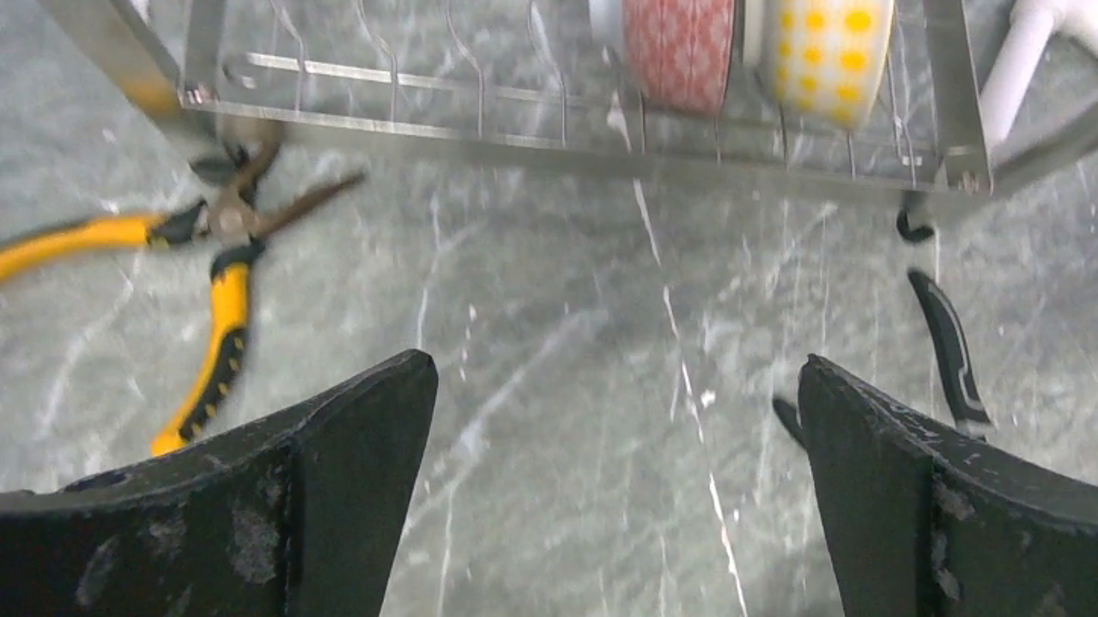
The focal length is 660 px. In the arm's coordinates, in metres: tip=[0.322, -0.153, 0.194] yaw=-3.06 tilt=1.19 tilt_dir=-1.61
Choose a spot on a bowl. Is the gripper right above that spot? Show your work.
Bowl: at (672, 3)
Spot straight below the gripper: (520, 423)
Gap right in the picture: about 0.033 m
Gap up in the picture: about 0.151 m
Picture right, in the arm's axes = (cos(yaw), sin(yaw)) = (cos(-3.06), sin(-3.06)) = (-0.997, -0.082)
Picture up, in the arm's axes = (-sin(yaw), cos(yaw)) = (0.082, -0.997)
Move = gap right * picture right + gap up * picture up = 0.033 * (-0.997, -0.082) + 0.151 * (0.082, -0.997) = (-0.021, -0.153) m
Target = tip + move = (0.322, -0.153) + (-0.021, -0.153) = (0.301, -0.306) m
Distance to move = sqrt((-0.021)^2 + (-0.153)^2) = 0.154 m
Lined up (within 0.02 m)? 0.154 >= 0.02, so no
